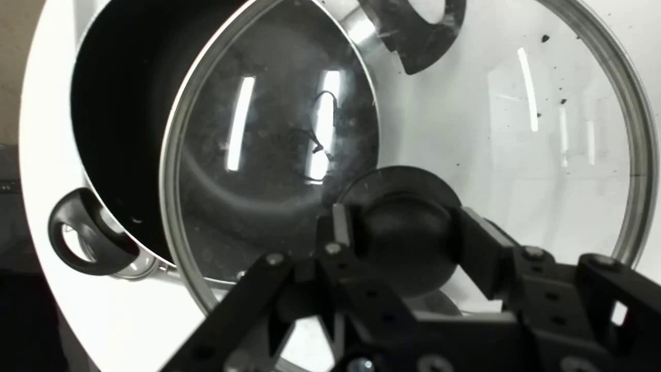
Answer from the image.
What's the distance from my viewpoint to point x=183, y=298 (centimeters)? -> About 49.0 centimeters
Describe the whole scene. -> Seen from above, a dark pot with black side handles sits on a white, curved-edged surface. A transparent lid with a metal rim overlaps the pot, and a black gripper reaches in from the bottom around the lid's black knob. Bright light reflections show on the glass, and the area beyond the white surface at the left is dark.
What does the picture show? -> A black robotic gripper is at the knob of a clear glass lid, which partly covers a black pot on a white surface.
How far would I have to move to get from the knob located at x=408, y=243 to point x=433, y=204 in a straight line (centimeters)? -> About 2.0 centimeters
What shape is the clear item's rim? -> Round, like a circle
